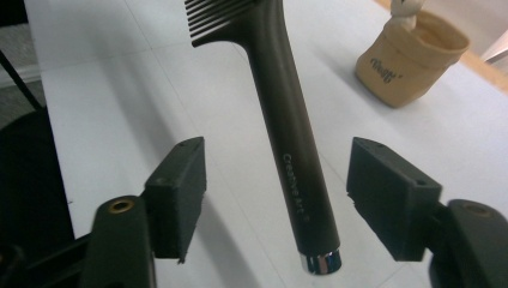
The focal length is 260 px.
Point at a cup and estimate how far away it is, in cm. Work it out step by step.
Location: (413, 58)
Opposite edges: (383, 29), (435, 80)
Apparent span = sqrt((435 - 383)**2 + (80 - 29)**2) = 73 px
Physical span ~ 7.4 cm
Depth = focal length * physical span / apparent span = 260 * 7.4 / 73 = 26.4 cm
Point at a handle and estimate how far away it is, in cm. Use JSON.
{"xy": [288, 120], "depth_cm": 8.1}
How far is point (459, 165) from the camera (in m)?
0.261
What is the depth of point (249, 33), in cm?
8.2
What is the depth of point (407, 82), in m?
0.265
